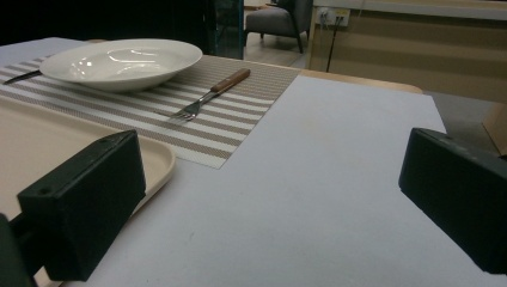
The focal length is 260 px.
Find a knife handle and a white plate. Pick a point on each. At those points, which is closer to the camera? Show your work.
Knife handle: pixel (226, 84), depth ≈ 36.5 cm
White plate: pixel (122, 65), depth ≈ 42.5 cm
Compare the depths: 36.5 < 42.5
Closer: knife handle
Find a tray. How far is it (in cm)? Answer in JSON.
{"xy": [44, 134], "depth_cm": 25.6}
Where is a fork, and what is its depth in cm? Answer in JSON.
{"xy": [189, 111], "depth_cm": 30.7}
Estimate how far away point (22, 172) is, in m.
0.21
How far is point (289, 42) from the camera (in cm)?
384.7
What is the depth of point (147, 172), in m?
0.21
